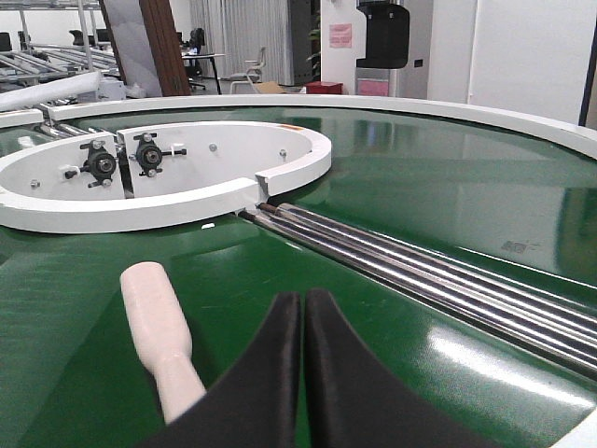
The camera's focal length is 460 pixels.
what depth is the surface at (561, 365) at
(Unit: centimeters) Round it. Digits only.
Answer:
36
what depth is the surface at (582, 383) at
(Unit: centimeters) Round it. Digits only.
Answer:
34
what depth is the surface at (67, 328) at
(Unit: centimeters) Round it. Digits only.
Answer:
42
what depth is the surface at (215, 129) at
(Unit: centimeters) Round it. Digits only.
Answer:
113
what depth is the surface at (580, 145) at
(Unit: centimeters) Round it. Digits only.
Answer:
92
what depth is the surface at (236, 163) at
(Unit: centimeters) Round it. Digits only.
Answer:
113
